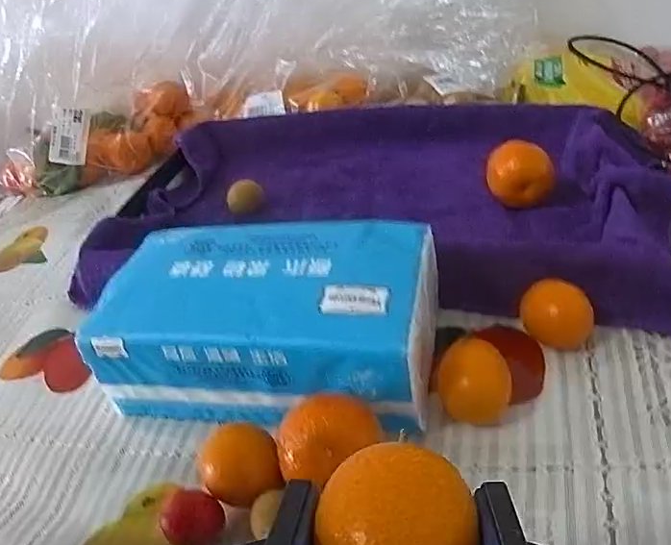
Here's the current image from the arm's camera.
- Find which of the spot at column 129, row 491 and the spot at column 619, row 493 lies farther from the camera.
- The spot at column 129, row 491 is more distant.
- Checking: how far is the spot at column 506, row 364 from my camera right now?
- Estimated at 24.4 centimetres.
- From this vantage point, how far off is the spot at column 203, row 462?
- That's 22.2 centimetres.
